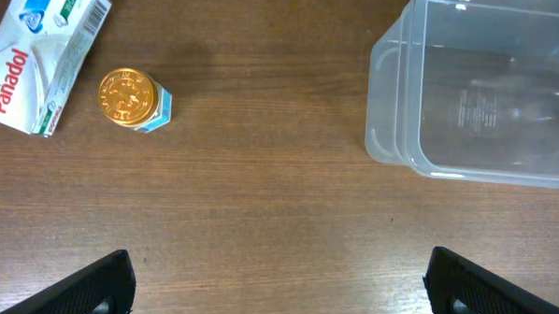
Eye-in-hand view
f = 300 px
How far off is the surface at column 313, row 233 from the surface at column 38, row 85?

24.7 centimeters

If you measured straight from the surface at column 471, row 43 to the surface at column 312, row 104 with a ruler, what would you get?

16.2 centimeters

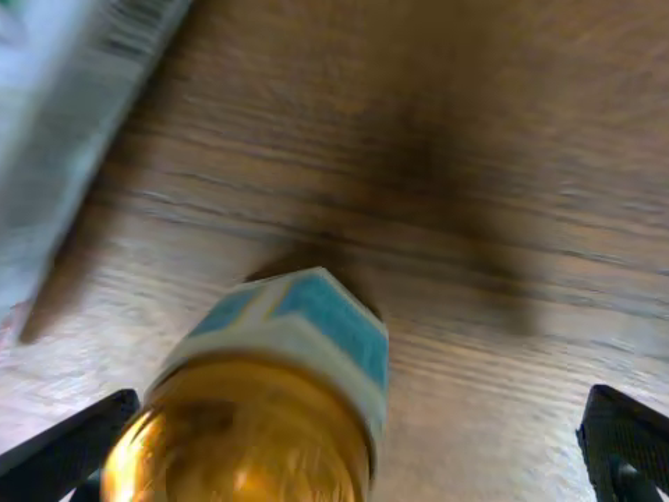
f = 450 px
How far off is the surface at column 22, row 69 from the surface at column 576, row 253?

11.3 centimeters

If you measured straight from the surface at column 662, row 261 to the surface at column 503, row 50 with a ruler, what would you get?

5.9 centimeters

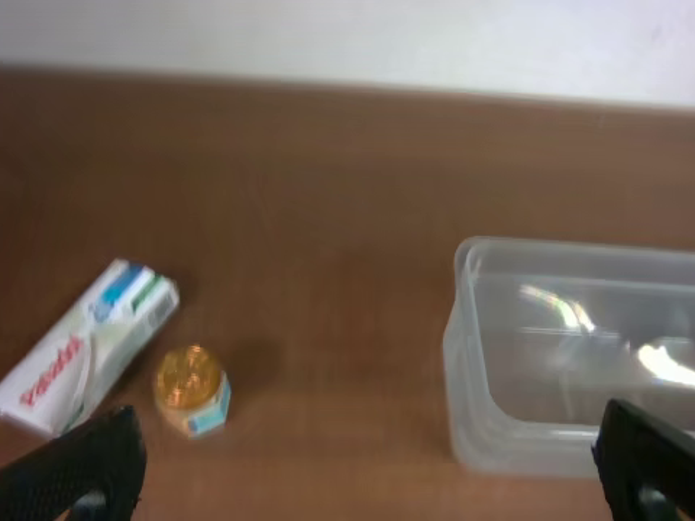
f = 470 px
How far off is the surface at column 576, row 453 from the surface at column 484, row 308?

12.9 centimeters

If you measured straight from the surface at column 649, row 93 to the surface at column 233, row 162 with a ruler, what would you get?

57.6 centimeters

